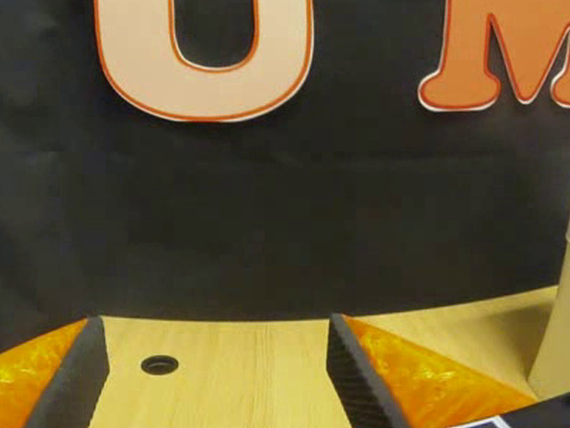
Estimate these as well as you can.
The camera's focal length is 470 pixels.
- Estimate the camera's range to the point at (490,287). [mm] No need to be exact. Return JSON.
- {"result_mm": 708}
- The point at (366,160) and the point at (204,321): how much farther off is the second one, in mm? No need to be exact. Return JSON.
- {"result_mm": 159}
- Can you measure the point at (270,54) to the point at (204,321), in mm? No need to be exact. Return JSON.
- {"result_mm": 499}
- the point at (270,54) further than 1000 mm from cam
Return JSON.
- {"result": false}
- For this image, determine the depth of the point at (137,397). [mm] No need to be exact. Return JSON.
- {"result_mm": 545}
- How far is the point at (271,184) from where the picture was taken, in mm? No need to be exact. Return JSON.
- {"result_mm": 616}
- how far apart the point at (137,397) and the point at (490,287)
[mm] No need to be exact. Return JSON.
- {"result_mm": 567}
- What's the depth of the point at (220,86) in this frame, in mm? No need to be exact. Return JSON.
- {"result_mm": 548}
